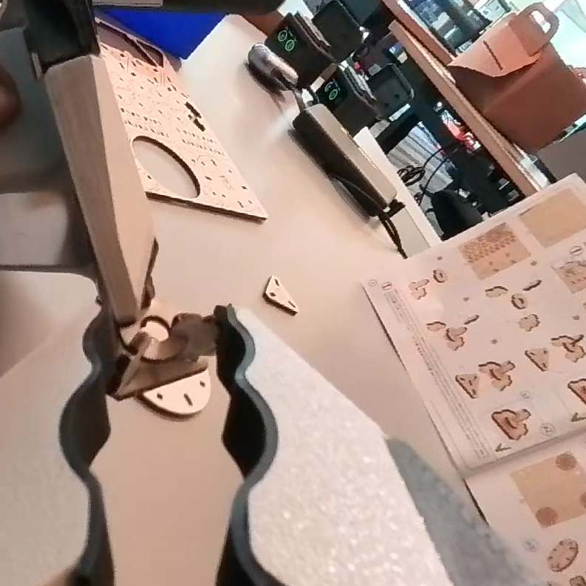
**camera to pixel 43,550 distance pls
Give it in m.**
It's 0.066 m away.

**What's the depth to pixel 22,106? Give it in m.**
I'd say 0.152 m.

**Estimate the true distance between pixel 323,442 and pixel 43,550. Give it in m.**
~0.044 m

